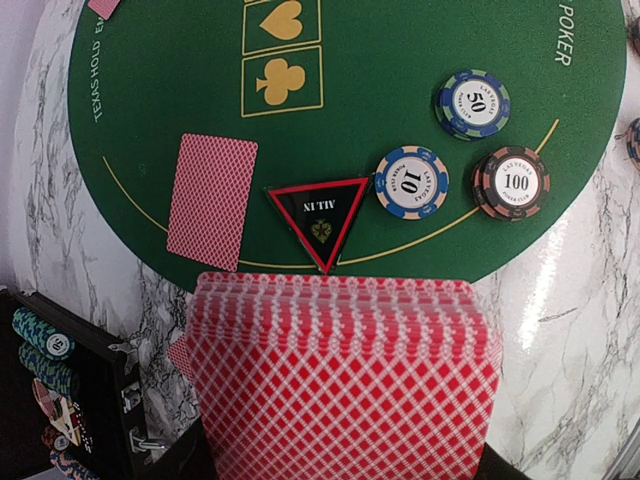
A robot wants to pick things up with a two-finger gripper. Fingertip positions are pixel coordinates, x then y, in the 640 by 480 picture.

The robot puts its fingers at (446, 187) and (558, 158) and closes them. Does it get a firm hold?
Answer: No

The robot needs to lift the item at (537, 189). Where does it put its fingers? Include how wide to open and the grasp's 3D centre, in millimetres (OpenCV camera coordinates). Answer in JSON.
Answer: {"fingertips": [[474, 135], [535, 234]], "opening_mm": 68, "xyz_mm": [103, -35, 172]}

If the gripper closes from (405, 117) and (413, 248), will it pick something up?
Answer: Yes

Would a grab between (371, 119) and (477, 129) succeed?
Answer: No

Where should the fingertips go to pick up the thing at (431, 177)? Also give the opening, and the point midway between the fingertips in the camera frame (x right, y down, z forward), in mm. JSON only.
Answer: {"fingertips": [[357, 177], [463, 188]], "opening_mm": 61, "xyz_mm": [48, -37, 185]}

